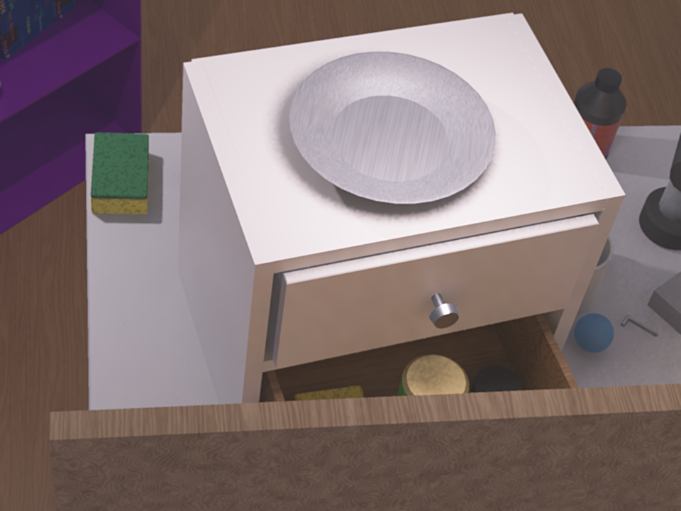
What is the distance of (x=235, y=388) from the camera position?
1.375 metres

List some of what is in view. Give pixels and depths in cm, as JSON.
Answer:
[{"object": "sponge", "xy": [120, 173], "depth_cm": 162.1}, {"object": "plate", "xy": [392, 127], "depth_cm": 130.1}]

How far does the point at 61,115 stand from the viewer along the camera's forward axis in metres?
2.943

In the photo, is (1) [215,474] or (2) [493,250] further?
(2) [493,250]

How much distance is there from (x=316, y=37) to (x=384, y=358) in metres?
1.777

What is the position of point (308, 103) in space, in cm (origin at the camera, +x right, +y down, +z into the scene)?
(-2.9, -14.1, 129.1)

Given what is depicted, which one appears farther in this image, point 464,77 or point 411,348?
point 411,348

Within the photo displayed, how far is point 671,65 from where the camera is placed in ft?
10.668

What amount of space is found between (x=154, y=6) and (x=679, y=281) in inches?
73.53

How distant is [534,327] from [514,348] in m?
0.068

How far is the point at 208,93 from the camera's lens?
4.290 ft

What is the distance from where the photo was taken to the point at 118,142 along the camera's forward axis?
5.415 ft

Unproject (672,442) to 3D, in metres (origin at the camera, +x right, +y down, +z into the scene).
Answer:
(0.224, 0.126, 0.943)

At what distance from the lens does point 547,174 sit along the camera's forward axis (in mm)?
1290

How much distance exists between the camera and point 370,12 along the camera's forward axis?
3.254 meters

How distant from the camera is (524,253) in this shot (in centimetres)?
128.7

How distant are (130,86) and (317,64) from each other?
60.13 inches

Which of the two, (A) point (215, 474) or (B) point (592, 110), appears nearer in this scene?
(A) point (215, 474)
